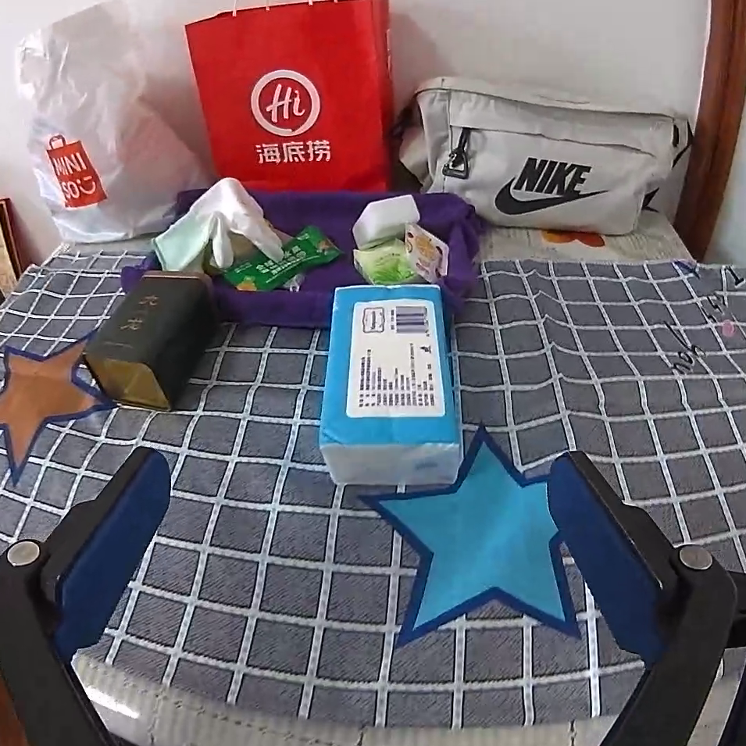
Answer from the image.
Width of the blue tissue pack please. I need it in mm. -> Approximately 88 millimetres.
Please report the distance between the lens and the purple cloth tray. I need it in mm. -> Approximately 534 millimetres.
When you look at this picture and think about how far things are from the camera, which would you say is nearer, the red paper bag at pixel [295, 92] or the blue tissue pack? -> The blue tissue pack.
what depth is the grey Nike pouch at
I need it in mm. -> Approximately 519 millimetres.
